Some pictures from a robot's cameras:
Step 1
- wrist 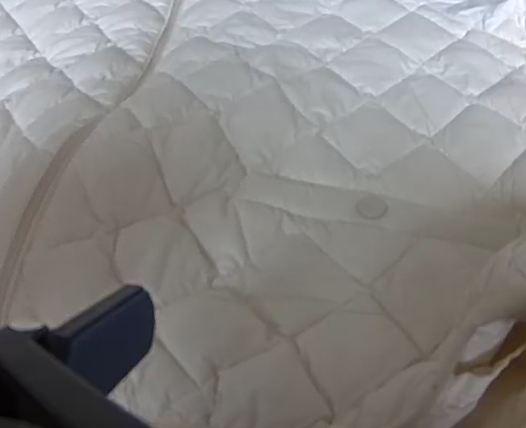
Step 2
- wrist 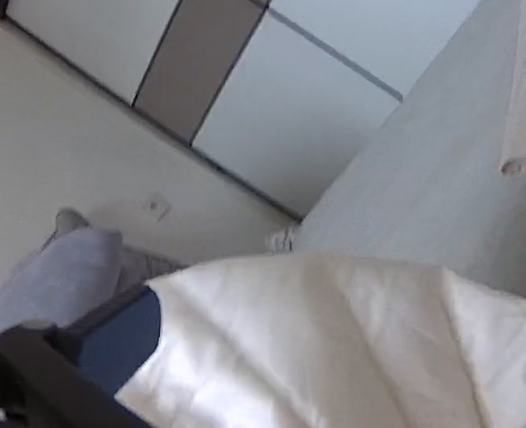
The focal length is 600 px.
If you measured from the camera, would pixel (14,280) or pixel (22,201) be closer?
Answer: pixel (14,280)
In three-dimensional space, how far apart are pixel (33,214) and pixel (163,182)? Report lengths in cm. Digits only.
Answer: 57.3
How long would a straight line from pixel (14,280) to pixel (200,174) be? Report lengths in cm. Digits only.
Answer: 134.3
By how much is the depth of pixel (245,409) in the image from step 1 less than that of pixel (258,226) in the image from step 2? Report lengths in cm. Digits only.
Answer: 227.3
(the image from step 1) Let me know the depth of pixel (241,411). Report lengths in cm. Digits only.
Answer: 18.8
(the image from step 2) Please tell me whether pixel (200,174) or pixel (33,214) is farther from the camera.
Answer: pixel (200,174)
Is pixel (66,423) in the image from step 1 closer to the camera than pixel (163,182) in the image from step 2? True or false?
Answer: true
